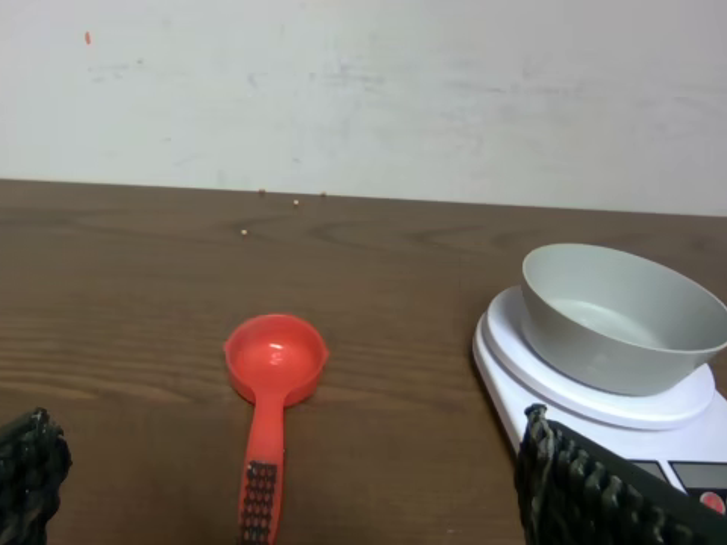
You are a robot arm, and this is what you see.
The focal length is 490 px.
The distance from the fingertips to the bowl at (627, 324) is 0.35 m.
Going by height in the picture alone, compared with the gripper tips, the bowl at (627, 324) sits higher.
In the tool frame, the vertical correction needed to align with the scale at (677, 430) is 0.14 m down.
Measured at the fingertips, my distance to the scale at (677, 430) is 0.31 m.
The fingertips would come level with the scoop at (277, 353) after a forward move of 0.20 m.
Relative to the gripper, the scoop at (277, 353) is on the left.
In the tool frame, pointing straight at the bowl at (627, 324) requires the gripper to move down.
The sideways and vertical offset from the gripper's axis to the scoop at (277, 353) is 0.01 m to the left and 0.12 m down.
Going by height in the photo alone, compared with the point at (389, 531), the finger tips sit higher.
